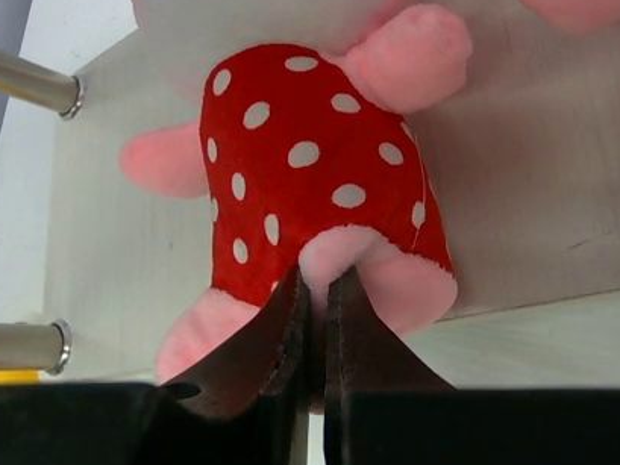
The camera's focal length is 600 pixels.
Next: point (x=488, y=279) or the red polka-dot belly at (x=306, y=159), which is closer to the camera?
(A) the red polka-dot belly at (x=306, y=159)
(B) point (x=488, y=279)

(A) the red polka-dot belly at (x=306, y=159)

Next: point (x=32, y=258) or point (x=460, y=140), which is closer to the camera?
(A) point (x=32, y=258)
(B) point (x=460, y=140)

(B) point (x=460, y=140)

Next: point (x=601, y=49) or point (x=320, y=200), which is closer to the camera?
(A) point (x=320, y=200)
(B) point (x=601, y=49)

(A) point (x=320, y=200)

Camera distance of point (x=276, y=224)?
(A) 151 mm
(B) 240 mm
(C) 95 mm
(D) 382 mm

(A) 151 mm

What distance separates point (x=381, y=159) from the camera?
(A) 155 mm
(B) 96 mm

(A) 155 mm

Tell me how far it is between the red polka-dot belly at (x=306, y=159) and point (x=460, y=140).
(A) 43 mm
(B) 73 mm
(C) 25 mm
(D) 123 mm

(B) 73 mm

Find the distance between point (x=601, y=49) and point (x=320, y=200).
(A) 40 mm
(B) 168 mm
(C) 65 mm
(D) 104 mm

(D) 104 mm

